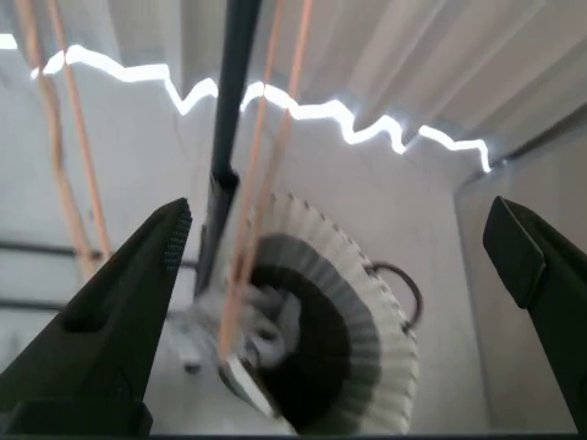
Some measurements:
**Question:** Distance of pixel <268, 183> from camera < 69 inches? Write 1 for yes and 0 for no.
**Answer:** 1

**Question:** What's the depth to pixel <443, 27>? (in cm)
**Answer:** Roughly 99.1 centimetres.

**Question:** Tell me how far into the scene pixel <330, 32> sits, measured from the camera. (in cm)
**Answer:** Roughly 106.2 centimetres from the viewpoint.

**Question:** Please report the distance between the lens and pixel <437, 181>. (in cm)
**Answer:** Close to 146.0 centimetres.

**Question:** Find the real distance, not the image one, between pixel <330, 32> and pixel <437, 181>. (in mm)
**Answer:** Close to 693 millimetres.

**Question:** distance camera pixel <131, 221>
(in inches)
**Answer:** Maybe 44.4 inches.

